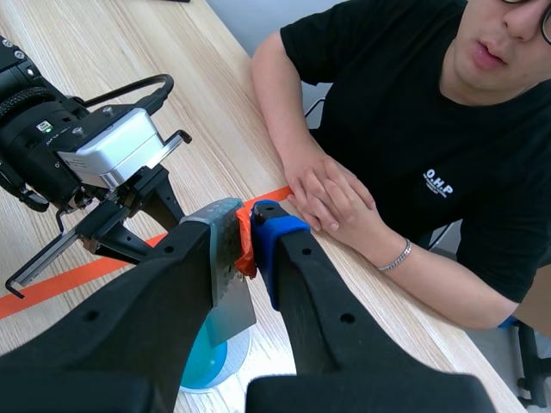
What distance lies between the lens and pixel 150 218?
427mm

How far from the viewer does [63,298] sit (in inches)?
13.40

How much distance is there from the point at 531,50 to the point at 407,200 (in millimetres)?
303

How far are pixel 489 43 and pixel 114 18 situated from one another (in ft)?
1.953

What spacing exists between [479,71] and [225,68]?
0.438m

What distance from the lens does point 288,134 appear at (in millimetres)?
568

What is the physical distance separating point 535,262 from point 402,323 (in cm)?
23.7

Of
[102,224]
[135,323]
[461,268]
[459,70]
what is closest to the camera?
[135,323]

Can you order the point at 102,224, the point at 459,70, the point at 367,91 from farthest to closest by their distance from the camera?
1. the point at 367,91
2. the point at 459,70
3. the point at 102,224

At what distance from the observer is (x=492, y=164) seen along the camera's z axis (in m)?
0.514

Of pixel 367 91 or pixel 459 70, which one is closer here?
pixel 459 70

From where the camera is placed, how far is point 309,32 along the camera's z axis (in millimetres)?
601

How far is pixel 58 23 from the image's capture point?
20.92 inches

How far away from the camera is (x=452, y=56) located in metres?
0.484

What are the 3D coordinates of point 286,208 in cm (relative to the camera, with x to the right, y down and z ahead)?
(0.8, 0.6, 53.1)

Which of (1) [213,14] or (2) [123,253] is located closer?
(2) [123,253]

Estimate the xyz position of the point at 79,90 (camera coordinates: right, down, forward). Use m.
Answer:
(-0.291, -0.165, 0.482)

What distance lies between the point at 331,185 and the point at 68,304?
0.348 meters

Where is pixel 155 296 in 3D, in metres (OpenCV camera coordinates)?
(-0.027, 0.020, 0.073)

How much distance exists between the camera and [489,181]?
0.523 m

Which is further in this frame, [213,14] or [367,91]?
[213,14]

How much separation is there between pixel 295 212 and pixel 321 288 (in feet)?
1.506

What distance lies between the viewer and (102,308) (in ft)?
0.211
